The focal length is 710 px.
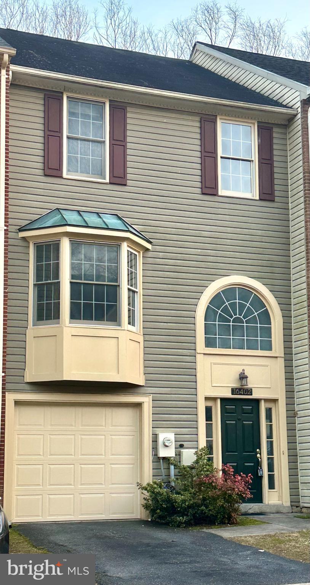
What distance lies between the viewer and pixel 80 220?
13.3 metres

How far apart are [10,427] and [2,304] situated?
87.6 inches

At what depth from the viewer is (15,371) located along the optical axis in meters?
12.8

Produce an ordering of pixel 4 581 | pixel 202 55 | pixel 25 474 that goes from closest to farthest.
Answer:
1. pixel 4 581
2. pixel 25 474
3. pixel 202 55

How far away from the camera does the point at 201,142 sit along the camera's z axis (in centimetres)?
1503

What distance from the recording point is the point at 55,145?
13.8m

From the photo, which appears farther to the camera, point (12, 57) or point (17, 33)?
point (17, 33)

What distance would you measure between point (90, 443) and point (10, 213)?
15.0 ft

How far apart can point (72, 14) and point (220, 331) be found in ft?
67.9

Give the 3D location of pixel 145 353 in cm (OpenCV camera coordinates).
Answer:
(-18, 119, 1373)

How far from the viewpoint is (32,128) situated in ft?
45.2

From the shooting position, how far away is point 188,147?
589 inches

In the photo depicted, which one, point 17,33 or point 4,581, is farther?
point 17,33

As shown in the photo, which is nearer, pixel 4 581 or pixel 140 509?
pixel 4 581

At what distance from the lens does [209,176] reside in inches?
588

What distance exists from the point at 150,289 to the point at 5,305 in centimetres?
294

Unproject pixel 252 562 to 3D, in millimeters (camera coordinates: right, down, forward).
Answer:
(1264, 3490, 9164)

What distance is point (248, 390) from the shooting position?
47.1 feet

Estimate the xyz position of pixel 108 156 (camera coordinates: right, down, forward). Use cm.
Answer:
(-94, -274, 1427)

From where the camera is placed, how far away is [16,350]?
12922 millimetres

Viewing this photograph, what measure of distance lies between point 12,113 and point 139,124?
8.59 feet

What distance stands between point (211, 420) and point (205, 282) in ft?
9.17

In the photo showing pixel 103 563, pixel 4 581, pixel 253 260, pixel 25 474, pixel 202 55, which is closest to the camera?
pixel 4 581
